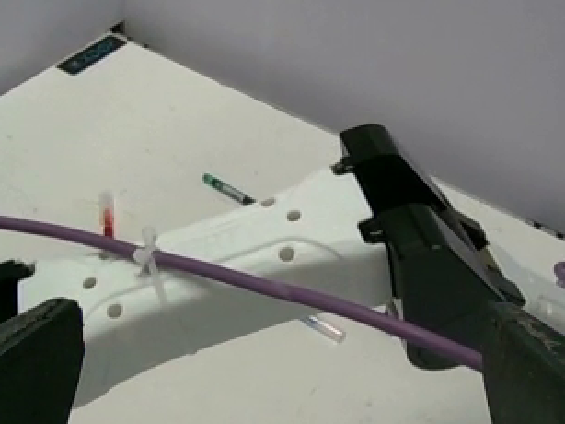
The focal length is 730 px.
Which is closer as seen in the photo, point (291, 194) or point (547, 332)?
point (547, 332)

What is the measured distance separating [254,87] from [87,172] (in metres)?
0.300

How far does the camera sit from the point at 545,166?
0.864 m

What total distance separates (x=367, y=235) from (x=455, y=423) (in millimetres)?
385

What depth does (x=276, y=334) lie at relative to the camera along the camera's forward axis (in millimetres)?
705

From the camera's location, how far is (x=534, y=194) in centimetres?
89.5

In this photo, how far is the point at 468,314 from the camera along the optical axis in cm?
35.5

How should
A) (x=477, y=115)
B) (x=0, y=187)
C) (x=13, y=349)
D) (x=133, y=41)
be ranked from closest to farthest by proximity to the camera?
(x=13, y=349), (x=0, y=187), (x=477, y=115), (x=133, y=41)

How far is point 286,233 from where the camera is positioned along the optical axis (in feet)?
1.131

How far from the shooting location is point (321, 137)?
934 millimetres

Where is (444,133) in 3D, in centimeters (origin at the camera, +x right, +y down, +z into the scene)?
(20.6, -9.9, 91.4)

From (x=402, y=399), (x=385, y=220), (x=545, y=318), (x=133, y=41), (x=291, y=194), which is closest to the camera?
(x=385, y=220)

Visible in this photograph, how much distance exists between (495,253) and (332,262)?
0.479 ft

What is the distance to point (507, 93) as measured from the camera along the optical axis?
838 millimetres

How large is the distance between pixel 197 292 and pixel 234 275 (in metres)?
0.022

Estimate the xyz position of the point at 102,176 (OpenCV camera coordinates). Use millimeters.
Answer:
(-207, -41, 839)

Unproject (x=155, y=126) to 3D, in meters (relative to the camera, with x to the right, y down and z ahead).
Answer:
(-0.158, -0.107, 0.914)

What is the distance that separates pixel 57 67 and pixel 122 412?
1.749 ft

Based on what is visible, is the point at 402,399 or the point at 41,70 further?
the point at 41,70

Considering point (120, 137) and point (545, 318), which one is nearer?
point (545, 318)

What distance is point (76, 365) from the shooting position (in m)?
0.149

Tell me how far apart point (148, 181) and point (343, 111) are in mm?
293

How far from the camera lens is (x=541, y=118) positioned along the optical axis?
833 millimetres
